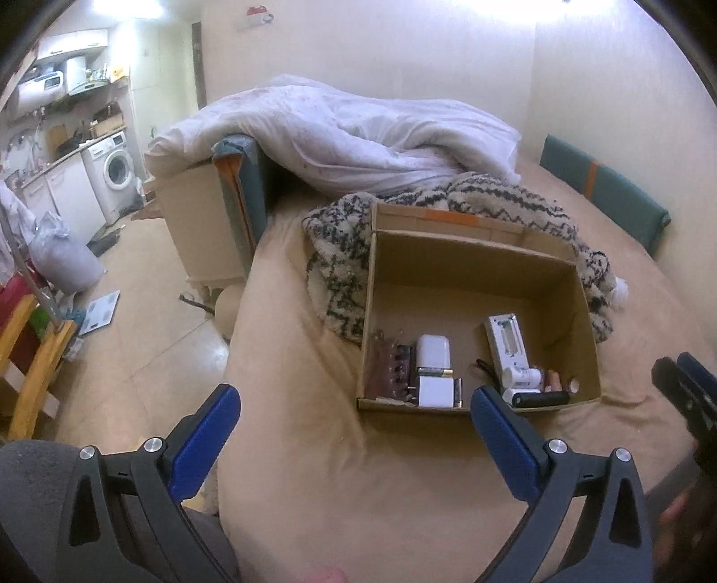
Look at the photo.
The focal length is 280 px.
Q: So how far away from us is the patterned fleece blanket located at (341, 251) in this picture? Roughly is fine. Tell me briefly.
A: Estimated at 403 mm.
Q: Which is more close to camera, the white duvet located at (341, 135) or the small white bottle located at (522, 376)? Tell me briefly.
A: the small white bottle
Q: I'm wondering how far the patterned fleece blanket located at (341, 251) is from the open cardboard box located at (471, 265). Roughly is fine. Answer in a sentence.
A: They're about 186 mm apart.
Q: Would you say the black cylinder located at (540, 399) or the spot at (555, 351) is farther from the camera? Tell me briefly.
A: Looks like the spot at (555, 351).
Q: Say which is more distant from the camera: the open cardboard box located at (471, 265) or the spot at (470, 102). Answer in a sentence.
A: The spot at (470, 102) is deeper.
